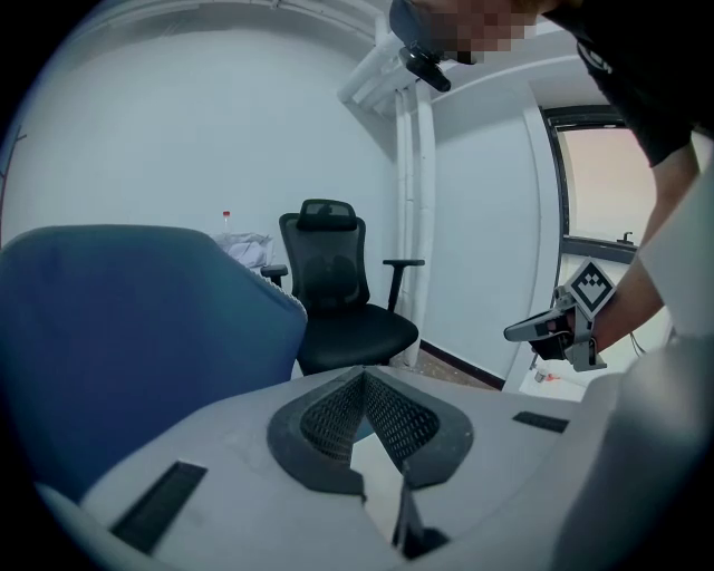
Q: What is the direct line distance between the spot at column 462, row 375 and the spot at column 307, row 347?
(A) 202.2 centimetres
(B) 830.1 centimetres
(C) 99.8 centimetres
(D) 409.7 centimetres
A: (C) 99.8 centimetres
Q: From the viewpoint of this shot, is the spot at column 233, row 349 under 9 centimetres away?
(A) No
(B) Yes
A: (A) No
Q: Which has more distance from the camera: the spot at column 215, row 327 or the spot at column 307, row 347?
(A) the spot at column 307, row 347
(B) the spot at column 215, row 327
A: (A) the spot at column 307, row 347
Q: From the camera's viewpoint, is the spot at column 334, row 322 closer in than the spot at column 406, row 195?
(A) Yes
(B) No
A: (A) Yes
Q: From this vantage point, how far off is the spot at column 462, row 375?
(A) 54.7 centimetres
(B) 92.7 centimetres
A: (B) 92.7 centimetres
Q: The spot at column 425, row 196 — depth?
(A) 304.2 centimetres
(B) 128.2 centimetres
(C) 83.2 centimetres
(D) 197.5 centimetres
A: (C) 83.2 centimetres
